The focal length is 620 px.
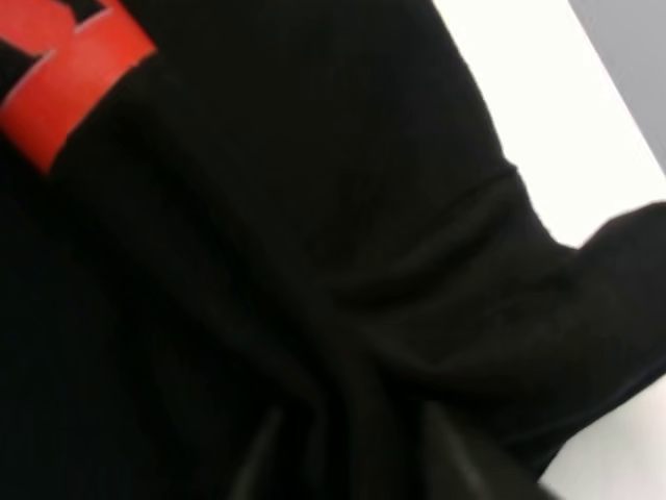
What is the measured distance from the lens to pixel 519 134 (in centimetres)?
19.5

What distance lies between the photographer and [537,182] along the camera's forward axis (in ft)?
0.645

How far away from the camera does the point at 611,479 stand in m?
0.206

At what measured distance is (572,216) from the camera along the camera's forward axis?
0.201 metres
